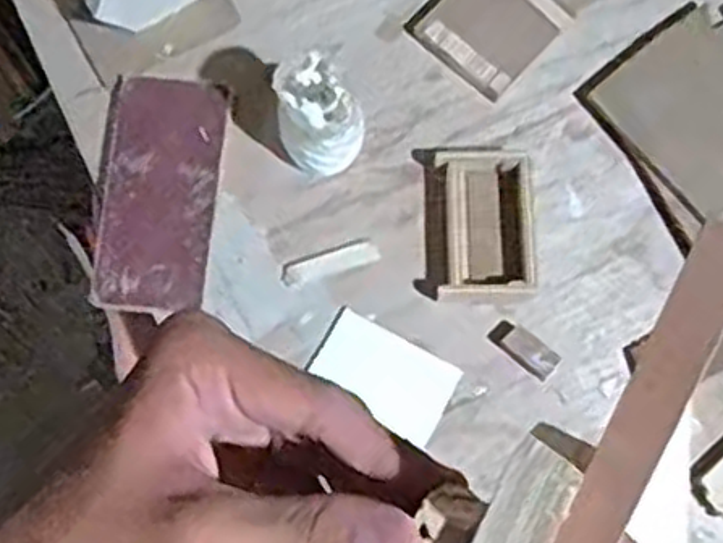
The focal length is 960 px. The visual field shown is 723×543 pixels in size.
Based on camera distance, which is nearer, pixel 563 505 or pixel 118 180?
pixel 563 505

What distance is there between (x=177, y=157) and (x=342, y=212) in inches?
5.57

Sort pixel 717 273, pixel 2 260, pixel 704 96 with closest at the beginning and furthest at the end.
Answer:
pixel 717 273, pixel 704 96, pixel 2 260

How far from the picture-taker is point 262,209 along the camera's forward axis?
0.788m

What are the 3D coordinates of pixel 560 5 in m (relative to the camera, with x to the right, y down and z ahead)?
(0.166, -0.222, 0.812)

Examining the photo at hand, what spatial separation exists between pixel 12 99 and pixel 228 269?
973 mm

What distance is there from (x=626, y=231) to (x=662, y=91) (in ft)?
0.370

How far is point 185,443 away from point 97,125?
59.0 cm

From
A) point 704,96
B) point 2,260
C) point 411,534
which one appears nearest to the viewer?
point 411,534

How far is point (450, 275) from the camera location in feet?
2.504

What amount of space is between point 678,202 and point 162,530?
0.593m

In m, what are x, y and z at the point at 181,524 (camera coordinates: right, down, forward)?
(-0.048, 0.067, 0.254)

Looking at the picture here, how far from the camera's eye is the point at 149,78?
0.799 meters

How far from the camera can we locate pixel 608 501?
0.242 meters

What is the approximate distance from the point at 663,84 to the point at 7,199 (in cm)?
115.3

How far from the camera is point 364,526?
259 millimetres

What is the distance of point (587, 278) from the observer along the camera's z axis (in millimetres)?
776

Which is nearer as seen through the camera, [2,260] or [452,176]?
[452,176]

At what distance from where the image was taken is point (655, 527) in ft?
2.363

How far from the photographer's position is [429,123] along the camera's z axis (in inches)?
31.67

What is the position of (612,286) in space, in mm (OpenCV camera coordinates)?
(200, 12, 770)

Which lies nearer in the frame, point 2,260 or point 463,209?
point 463,209

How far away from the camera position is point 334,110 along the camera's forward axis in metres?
0.703
